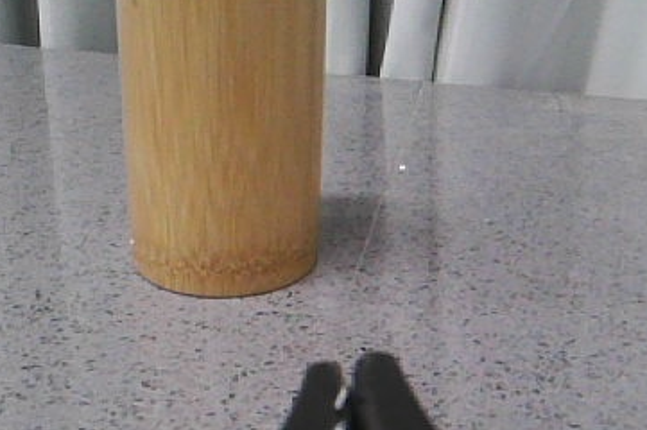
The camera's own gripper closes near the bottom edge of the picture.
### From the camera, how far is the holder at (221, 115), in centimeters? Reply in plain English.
That's 31.7 cm.

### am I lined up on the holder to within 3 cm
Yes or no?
no

